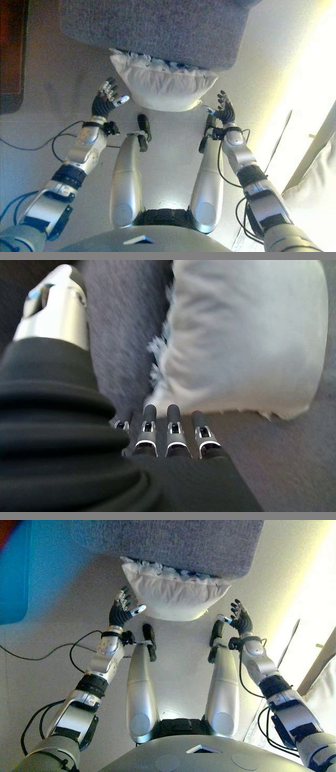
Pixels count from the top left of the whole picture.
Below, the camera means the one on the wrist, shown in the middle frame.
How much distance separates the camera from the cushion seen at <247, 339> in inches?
9.1 in or so.
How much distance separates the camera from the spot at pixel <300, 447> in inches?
15.4 in or so.
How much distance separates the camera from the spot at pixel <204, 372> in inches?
9.2 in or so.
